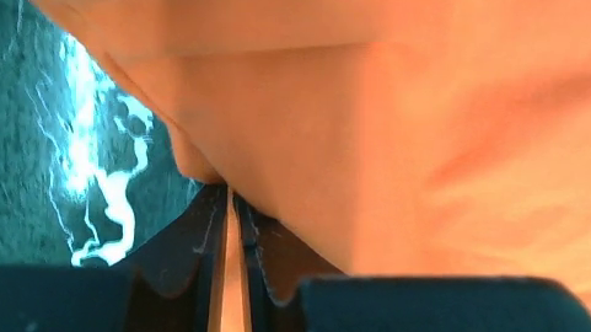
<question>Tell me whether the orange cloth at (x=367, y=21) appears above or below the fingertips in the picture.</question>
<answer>above</answer>
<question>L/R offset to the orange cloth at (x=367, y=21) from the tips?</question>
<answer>right: 3 cm</answer>
